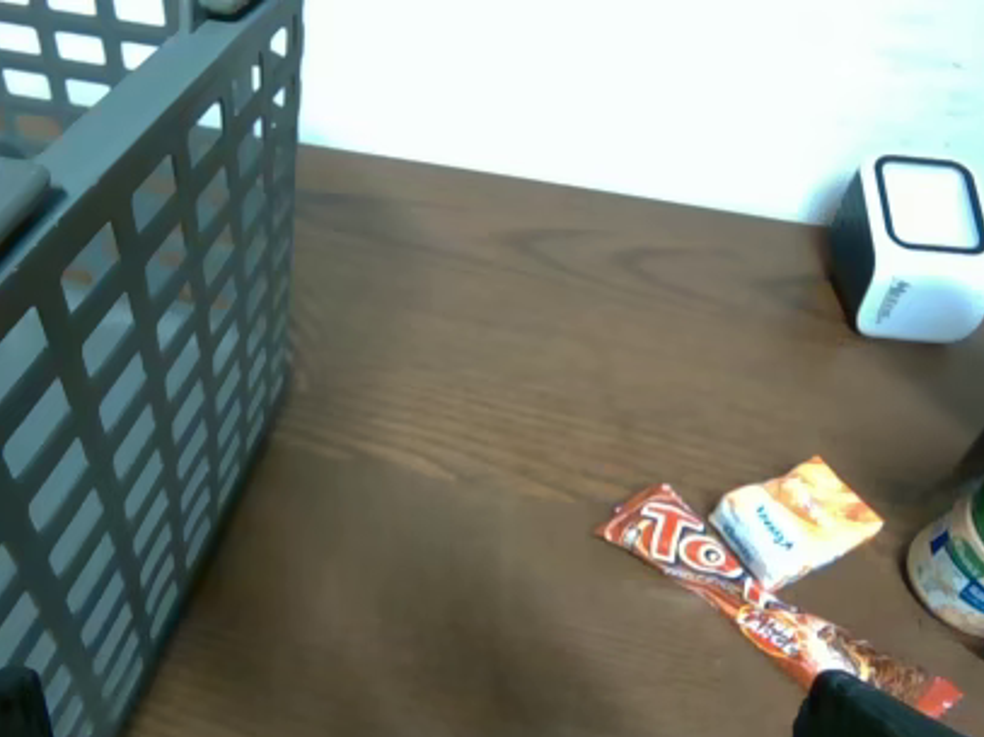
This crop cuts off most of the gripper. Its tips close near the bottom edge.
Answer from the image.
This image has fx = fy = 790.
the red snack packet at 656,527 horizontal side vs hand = Right
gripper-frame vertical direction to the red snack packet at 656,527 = Down
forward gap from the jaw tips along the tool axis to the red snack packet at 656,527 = 279 mm
